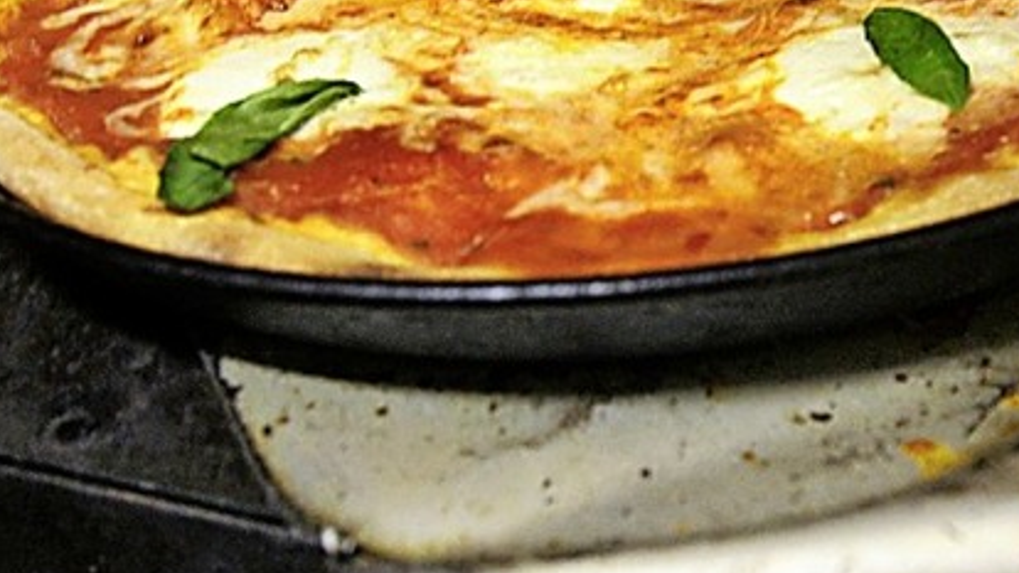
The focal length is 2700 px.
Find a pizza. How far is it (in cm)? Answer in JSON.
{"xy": [623, 23], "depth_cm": 60.6}
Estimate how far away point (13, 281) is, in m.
0.607
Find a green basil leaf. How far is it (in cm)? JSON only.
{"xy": [239, 138], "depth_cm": 55.2}
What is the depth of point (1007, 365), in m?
0.535
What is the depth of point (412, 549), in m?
0.498
